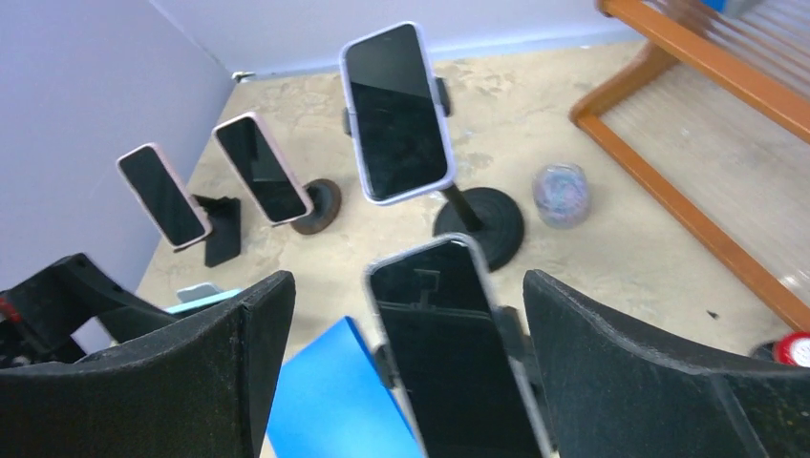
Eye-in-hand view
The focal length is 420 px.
the phone seen at <397, 124> aperture needed = 0.078 meters
distance from camera to the phone seen at <397, 124> = 0.335 meters
